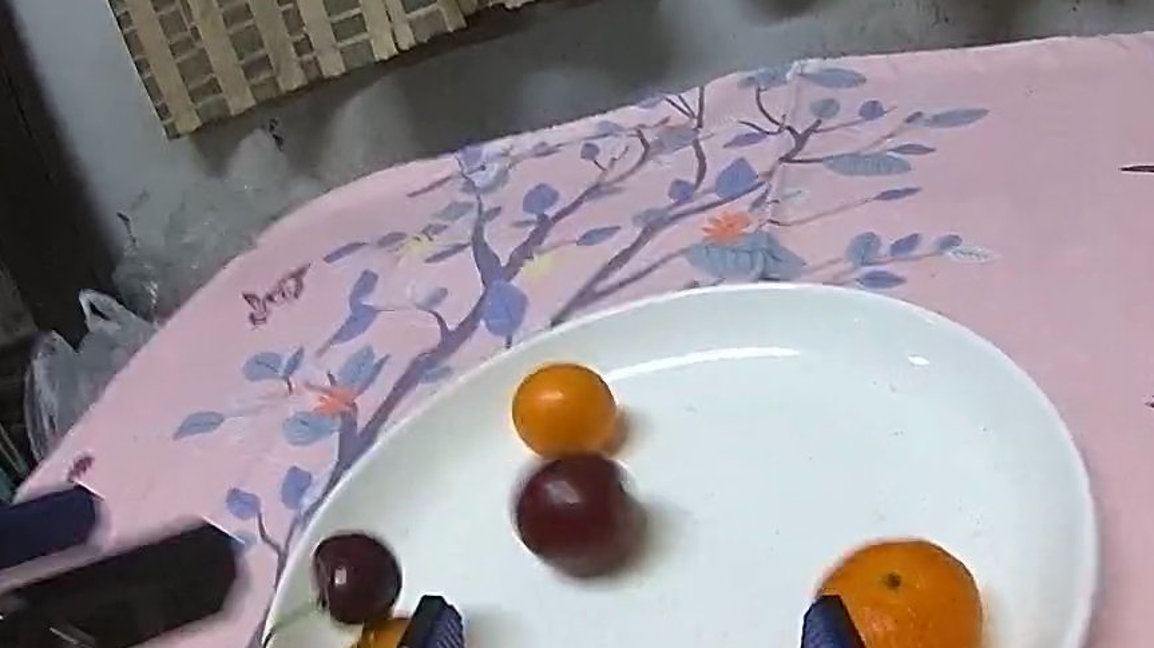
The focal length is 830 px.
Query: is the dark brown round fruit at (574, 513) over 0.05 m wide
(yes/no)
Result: no
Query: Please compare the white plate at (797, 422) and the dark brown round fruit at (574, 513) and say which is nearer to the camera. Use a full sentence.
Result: Of the white plate at (797, 422) and the dark brown round fruit at (574, 513), the camera is closer to the dark brown round fruit.
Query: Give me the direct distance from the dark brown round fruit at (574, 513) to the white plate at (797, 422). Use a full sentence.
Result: distance from the dark brown round fruit at (574, 513) to the white plate at (797, 422) is roughly 9.0 cm
